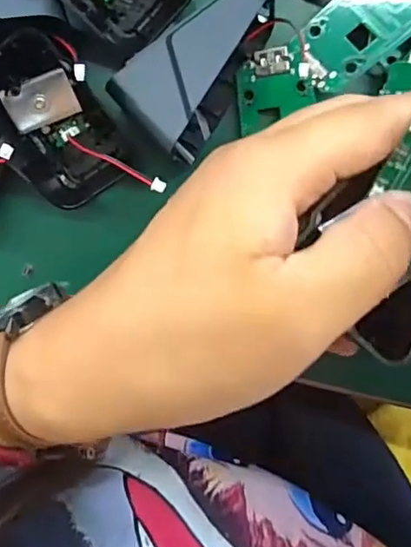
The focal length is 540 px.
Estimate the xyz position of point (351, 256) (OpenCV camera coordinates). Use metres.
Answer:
(0.035, -0.006, 0.141)

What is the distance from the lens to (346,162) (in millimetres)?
150

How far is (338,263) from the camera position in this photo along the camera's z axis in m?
0.140

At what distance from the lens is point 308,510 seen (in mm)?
266

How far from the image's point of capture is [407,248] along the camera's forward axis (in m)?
0.155

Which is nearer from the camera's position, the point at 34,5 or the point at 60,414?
the point at 60,414

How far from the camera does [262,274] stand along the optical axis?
5.29 inches

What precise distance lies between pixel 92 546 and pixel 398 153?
0.150 metres

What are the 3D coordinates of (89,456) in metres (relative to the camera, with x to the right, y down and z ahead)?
(-0.042, 0.062, 0.199)

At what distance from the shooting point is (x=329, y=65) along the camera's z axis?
212mm

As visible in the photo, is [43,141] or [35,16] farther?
[43,141]

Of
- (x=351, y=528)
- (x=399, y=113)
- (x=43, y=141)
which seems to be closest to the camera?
(x=399, y=113)

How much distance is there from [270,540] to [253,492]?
0.058 feet

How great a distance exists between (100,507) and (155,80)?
0.485 feet

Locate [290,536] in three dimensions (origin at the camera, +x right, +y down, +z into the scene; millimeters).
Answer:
(32, 104, 251)

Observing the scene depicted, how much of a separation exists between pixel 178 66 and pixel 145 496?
0.504 feet

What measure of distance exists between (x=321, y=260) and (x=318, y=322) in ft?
0.048

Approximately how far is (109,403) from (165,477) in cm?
8.6

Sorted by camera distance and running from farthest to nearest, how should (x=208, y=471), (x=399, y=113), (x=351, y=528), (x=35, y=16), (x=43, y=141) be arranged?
(x=351, y=528)
(x=208, y=471)
(x=43, y=141)
(x=35, y=16)
(x=399, y=113)

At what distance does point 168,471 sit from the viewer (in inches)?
8.97

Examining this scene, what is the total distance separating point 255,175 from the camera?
14.1 cm

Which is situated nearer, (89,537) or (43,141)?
(89,537)

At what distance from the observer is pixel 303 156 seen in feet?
0.467
